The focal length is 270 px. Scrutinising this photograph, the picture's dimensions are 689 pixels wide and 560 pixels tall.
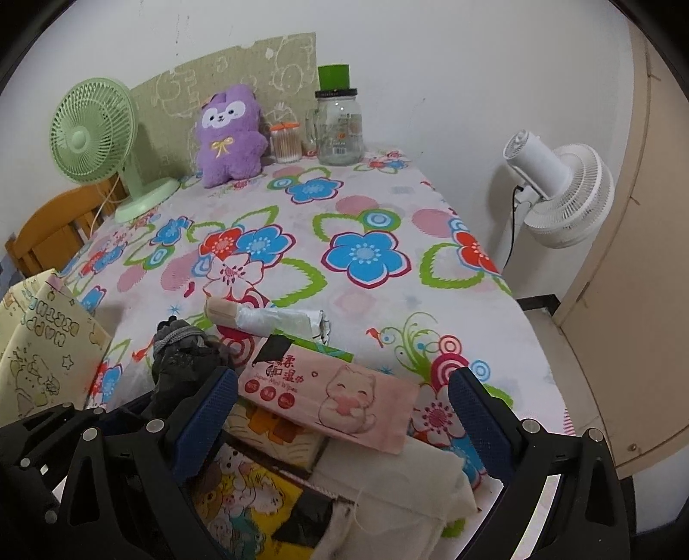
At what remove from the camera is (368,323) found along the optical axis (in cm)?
19.2

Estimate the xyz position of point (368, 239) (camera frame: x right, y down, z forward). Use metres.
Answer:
(0.027, -0.057, 0.266)

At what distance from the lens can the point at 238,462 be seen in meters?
0.102

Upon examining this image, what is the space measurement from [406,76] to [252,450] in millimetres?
652

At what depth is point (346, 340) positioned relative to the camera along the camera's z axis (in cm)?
18.3

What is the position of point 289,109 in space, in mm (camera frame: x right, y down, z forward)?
(-114, -398, 460)

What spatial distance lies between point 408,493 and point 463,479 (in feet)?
0.091

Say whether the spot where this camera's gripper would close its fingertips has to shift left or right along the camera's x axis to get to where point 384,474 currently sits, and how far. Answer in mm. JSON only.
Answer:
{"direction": "right", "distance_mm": 18}

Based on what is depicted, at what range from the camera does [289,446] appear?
4.44 inches

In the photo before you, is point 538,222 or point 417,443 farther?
point 538,222

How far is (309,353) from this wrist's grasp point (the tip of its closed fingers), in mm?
24

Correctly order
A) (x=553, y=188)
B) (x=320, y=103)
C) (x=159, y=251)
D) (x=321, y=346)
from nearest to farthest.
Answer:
(x=321, y=346)
(x=159, y=251)
(x=320, y=103)
(x=553, y=188)

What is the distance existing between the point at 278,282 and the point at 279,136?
36.2 centimetres

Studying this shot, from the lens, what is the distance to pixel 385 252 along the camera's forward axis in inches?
9.81

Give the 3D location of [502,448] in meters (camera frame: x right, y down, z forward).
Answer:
(0.050, 0.048, 0.062)

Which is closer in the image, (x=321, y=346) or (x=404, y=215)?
(x=321, y=346)

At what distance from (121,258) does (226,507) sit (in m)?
0.384

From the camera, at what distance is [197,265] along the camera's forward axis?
10.04 inches

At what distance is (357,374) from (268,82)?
0.582 metres

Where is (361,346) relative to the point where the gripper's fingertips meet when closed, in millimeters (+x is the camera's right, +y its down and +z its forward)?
(12, -1, 49)

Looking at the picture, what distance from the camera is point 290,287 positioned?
0.223m

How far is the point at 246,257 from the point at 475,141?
0.613 metres

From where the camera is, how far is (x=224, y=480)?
0.095 metres

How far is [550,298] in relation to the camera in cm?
101.3

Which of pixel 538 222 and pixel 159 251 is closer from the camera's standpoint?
pixel 159 251

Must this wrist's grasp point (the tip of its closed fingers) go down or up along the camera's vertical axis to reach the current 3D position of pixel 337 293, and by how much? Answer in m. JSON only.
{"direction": "up", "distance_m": 0.038}

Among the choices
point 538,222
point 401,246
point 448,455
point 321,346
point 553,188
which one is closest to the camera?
point 448,455
